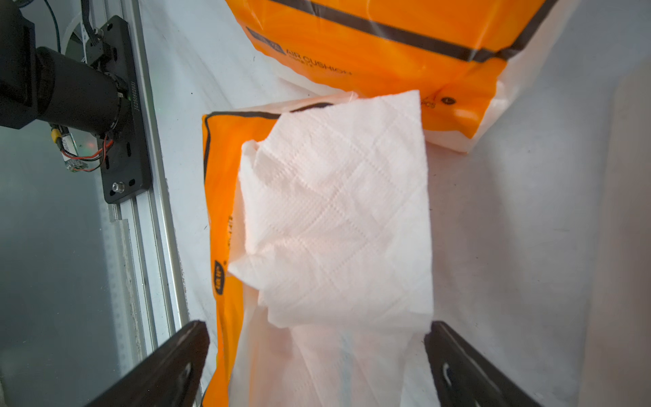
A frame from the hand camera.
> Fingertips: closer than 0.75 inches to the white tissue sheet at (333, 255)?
no
